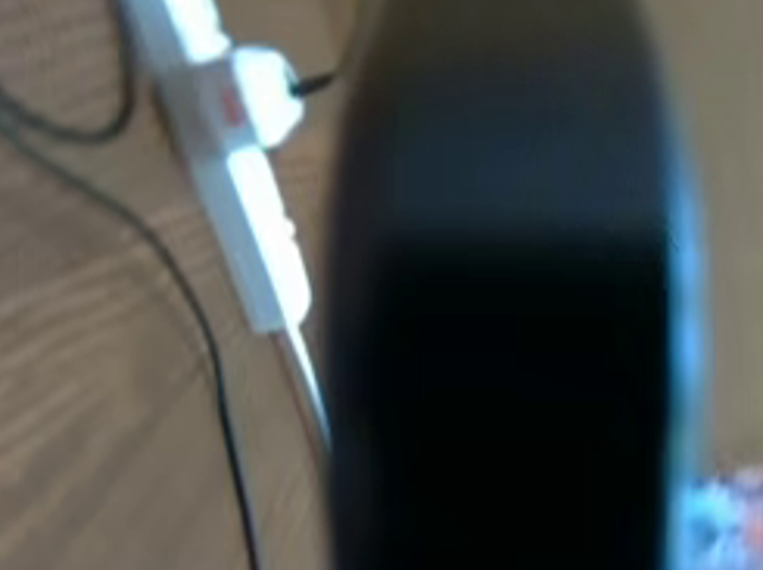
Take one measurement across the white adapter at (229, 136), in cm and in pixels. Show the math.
Real size ≈ 6.6 cm
Opposite edges: (184, 155), (300, 108)
Apparent size = sqrt((300 - 184)^2 + (155 - 108)^2) = 125 px
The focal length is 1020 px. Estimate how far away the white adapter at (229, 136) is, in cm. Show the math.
Depth = focal length * real size / apparent size = 1020 * 6.6 / 125 = 53.9 cm
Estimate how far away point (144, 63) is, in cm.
51.6
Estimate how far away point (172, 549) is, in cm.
44.6
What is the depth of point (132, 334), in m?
0.451
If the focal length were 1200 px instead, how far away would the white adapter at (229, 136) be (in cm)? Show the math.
Depth = focal length * real size / apparent size = 1200 * 6.6 / 125 = 63.4 cm
